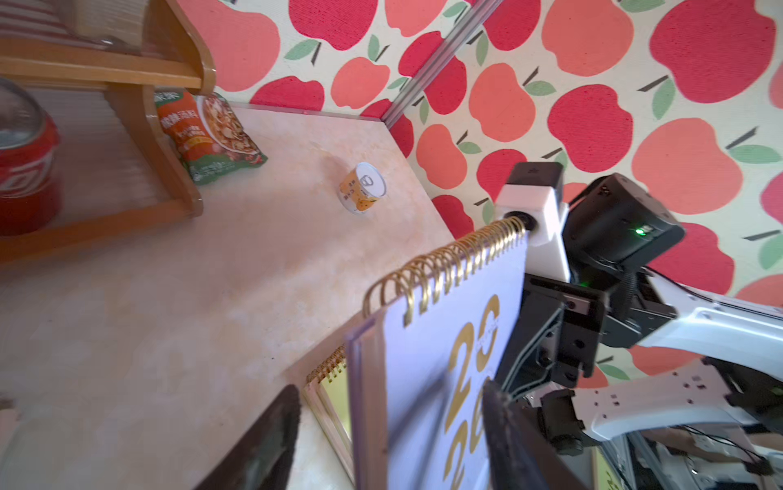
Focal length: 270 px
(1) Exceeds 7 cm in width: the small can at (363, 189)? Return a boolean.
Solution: true
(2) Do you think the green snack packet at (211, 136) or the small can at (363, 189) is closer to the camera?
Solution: the green snack packet
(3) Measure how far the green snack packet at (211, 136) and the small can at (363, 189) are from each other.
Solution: 23.6 cm
